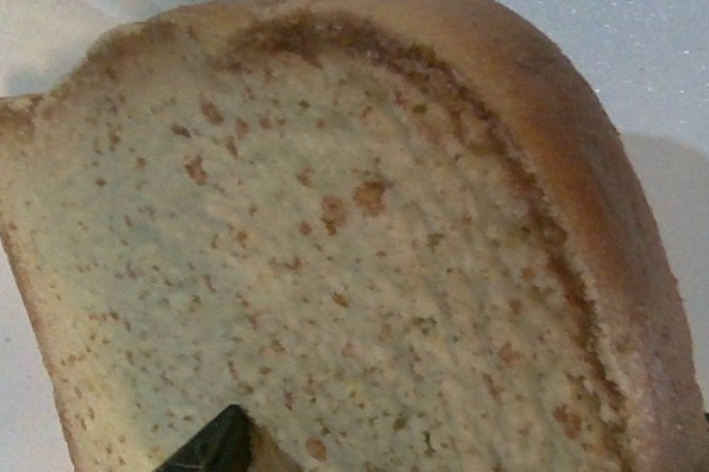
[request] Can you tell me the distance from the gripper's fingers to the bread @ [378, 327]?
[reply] Close to 2.9 centimetres.
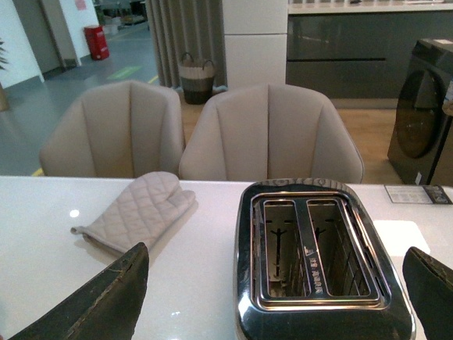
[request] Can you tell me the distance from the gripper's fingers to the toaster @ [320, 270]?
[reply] Close to 21.1 centimetres.
